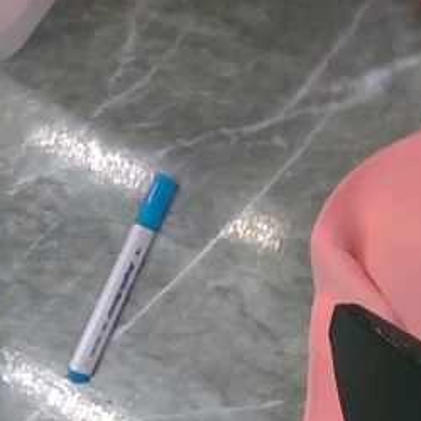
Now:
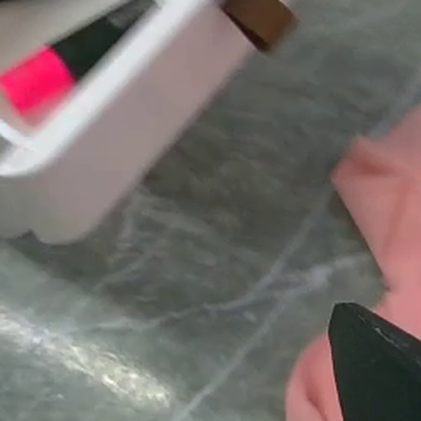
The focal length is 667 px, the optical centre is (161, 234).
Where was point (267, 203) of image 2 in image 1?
out of view
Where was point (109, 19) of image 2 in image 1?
out of view
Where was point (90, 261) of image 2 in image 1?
[87, 82]
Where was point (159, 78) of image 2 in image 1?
out of view
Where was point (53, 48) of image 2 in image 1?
out of view
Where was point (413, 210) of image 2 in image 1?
out of view
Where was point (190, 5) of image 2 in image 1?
out of view
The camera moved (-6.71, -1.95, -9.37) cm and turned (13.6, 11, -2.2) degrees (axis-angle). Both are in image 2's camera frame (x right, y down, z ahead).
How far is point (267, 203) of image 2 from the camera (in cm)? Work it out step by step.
In image 1: out of view, so can't triangulate
Depth by eye ≈ 48.4 cm
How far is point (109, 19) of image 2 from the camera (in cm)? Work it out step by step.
In image 1: out of view, so can't triangulate
Depth by eye ≈ 34.8 cm
